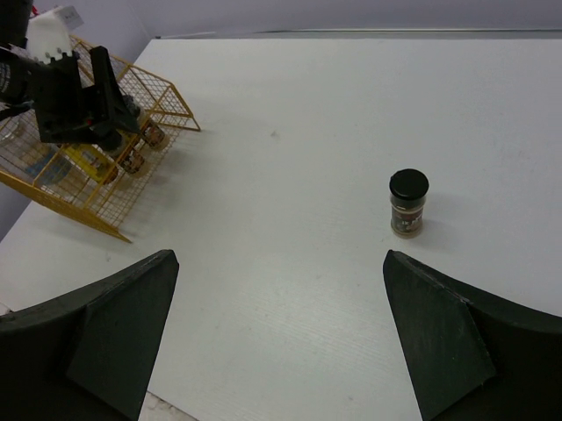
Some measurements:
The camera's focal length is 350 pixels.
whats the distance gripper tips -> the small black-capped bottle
around 26.9cm

